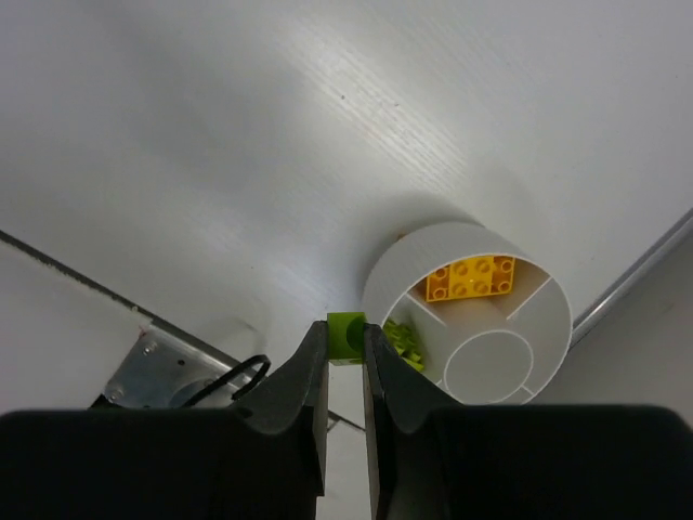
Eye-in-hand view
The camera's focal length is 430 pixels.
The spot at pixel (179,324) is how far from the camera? approximately 371 millimeters
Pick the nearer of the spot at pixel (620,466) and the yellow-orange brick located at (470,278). the spot at pixel (620,466)
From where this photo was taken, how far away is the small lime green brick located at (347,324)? approximately 140 millimeters
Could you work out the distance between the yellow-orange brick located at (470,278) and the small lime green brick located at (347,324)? approximately 181 millimeters
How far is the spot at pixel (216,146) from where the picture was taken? approximately 315 millimeters
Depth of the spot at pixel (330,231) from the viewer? approximately 355 millimeters
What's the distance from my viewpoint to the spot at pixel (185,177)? approximately 321 millimeters
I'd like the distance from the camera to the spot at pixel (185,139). approximately 310 millimeters
